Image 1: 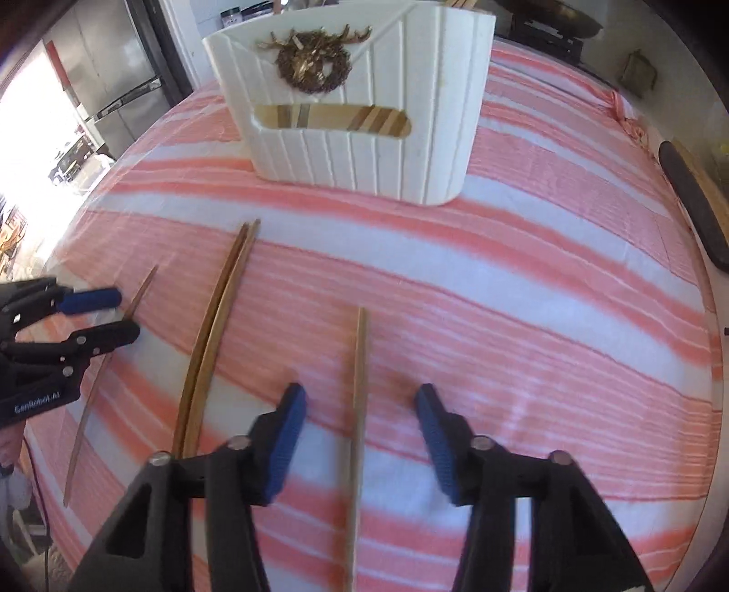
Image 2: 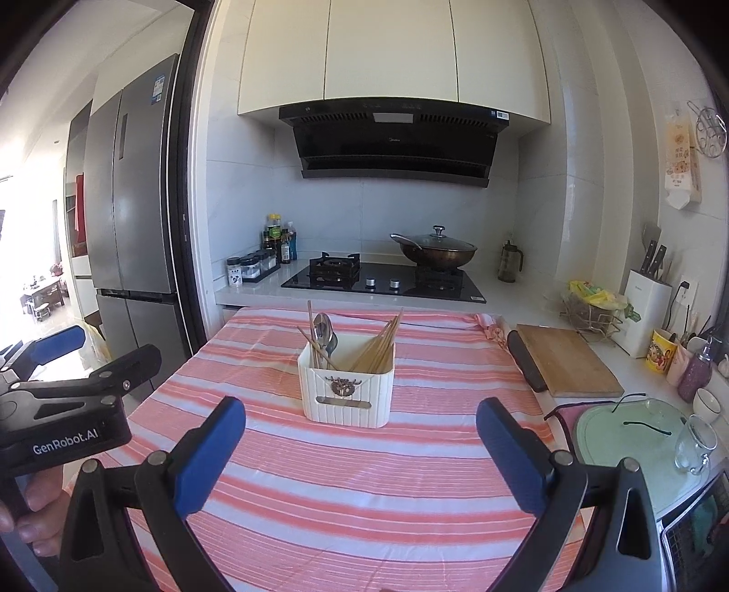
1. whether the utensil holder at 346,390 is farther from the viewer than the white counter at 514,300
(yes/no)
no
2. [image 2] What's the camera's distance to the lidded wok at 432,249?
It's roughly 96.1 cm from the lens.
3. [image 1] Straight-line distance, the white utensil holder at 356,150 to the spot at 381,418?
Somewhere around 14.2 cm.
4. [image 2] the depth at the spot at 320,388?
Its depth is about 45.7 cm.
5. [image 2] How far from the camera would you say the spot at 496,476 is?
That's 36.2 cm.
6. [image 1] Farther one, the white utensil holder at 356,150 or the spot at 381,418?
The more distant is the white utensil holder at 356,150.
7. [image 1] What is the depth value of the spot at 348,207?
Maybe 16.7 cm.
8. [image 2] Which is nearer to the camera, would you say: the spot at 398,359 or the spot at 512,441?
The spot at 512,441 is nearer.
